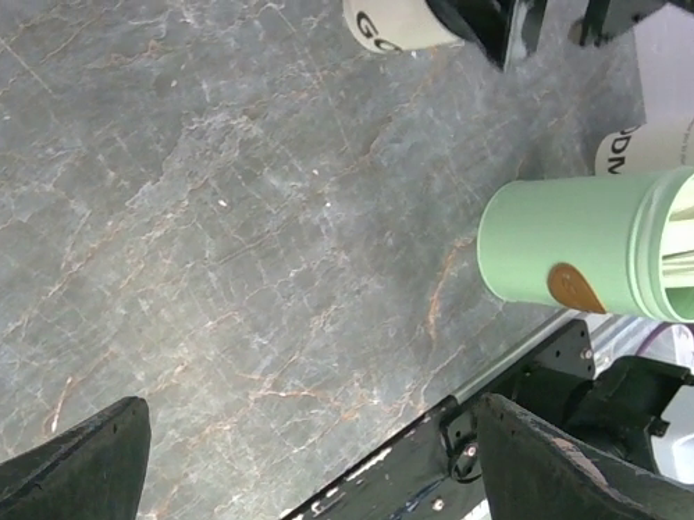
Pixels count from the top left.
fingers to the paper cup at (413, 34) forward along the approach axis (inches): 12
left or right from the jaws to the paper cup at (413, 34): right
